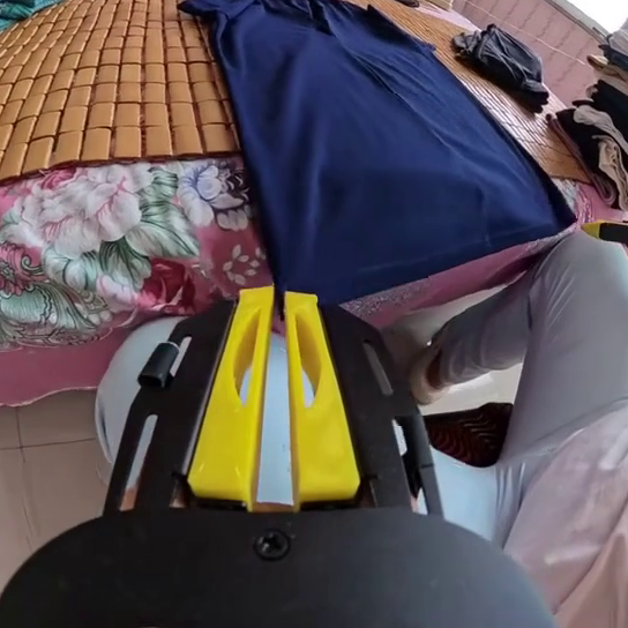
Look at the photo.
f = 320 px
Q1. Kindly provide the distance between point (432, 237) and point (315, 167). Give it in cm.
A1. 12.5 cm

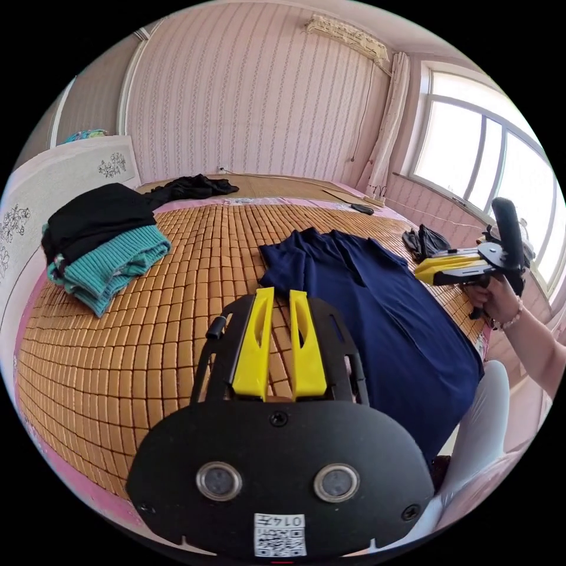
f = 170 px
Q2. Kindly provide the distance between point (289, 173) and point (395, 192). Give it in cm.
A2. 132.7 cm

